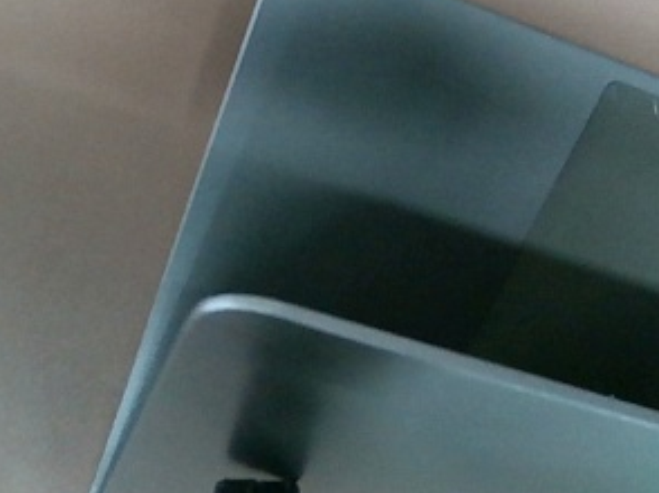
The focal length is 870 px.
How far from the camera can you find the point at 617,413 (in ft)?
0.55

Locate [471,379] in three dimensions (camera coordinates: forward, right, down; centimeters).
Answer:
(16.2, 2.6, 2.4)

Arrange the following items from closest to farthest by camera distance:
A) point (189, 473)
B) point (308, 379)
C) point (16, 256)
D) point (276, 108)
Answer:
point (308, 379)
point (189, 473)
point (276, 108)
point (16, 256)

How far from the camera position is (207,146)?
21.6cm

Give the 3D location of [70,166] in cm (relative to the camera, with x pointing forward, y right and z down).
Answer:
(21.6, -6.5, -2.0)

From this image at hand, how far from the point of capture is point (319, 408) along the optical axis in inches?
6.65

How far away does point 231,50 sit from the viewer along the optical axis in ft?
0.67

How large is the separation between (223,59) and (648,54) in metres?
0.10

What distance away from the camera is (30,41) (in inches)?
7.90

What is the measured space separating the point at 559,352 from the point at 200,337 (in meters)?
0.12

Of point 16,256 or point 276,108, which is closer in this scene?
point 276,108

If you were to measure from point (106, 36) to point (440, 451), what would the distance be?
12.0 cm

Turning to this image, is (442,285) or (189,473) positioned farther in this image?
(442,285)

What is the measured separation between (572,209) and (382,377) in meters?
0.09

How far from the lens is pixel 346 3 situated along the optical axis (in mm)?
196

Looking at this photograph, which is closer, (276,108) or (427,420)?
(427,420)

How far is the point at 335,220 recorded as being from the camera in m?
0.22

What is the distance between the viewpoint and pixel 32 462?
10.30 inches

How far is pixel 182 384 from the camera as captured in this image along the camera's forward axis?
0.17 m

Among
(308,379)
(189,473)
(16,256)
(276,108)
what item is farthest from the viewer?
(16,256)

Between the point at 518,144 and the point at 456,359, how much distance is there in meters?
0.07

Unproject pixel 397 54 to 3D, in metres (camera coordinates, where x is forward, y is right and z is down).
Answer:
(0.202, 0.016, -0.045)

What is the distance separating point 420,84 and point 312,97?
26 millimetres
